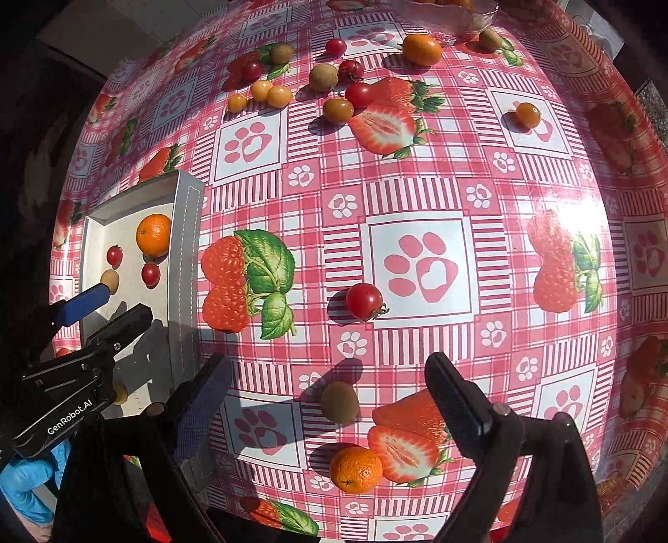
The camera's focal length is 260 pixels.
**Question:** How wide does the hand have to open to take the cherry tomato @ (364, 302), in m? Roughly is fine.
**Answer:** 0.02 m.

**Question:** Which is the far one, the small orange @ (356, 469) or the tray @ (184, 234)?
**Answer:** The tray.

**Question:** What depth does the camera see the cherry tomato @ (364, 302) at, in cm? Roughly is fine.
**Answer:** 15 cm.

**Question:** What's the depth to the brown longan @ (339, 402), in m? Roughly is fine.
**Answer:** 0.15 m.

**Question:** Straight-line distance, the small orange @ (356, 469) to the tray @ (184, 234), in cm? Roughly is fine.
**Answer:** 21 cm.

